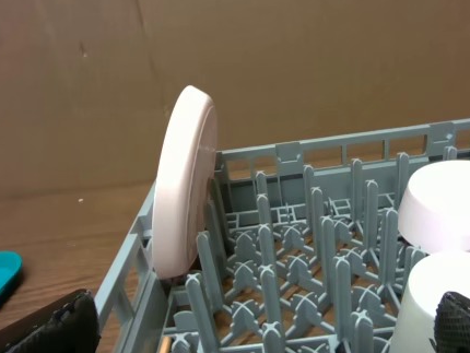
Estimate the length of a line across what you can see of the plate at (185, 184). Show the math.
True size ≈ 15.8 cm
Edges: (166, 278), (201, 90)
Size in the image = sqrt((201 - 166)^2 + (278 - 90)^2) = 191 px
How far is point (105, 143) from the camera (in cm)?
60.5
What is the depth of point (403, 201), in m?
0.334
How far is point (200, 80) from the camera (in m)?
0.563
